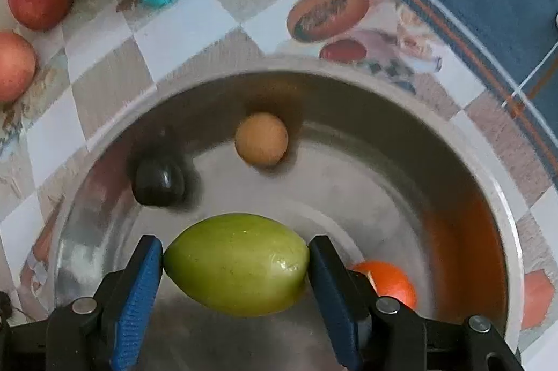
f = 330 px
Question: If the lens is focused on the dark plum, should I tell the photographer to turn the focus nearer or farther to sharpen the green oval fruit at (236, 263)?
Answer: nearer

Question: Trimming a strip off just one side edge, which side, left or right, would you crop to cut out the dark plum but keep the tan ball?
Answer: left

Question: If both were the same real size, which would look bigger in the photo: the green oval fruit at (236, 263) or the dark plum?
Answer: the green oval fruit

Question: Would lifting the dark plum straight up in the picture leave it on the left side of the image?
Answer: yes

